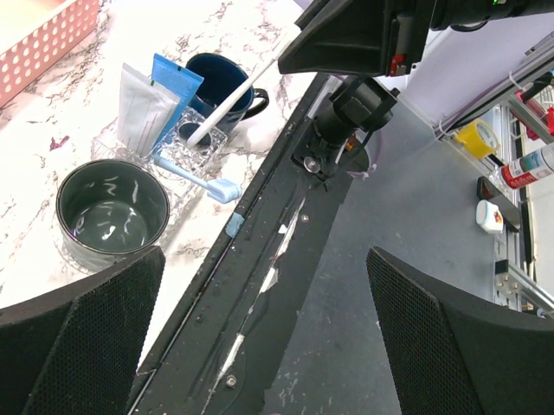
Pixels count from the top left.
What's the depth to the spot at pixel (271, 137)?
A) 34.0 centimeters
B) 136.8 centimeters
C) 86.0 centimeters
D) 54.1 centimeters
D
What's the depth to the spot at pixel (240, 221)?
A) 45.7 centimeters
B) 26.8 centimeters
A
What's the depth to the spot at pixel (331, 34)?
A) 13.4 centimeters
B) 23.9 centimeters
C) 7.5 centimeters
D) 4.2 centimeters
B
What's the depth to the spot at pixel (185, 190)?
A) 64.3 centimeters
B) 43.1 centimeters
B
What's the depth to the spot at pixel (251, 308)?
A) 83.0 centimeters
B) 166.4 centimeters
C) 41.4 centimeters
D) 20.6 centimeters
C
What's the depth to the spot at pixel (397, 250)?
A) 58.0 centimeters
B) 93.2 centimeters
A
